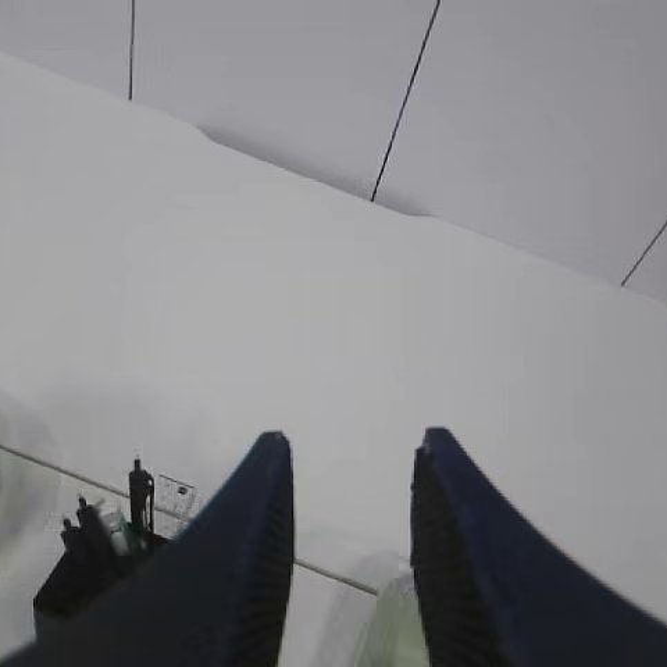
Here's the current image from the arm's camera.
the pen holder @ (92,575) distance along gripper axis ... 0.249 meters
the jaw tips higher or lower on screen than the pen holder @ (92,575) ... Higher
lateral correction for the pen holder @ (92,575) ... Left
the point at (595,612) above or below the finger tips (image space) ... Below
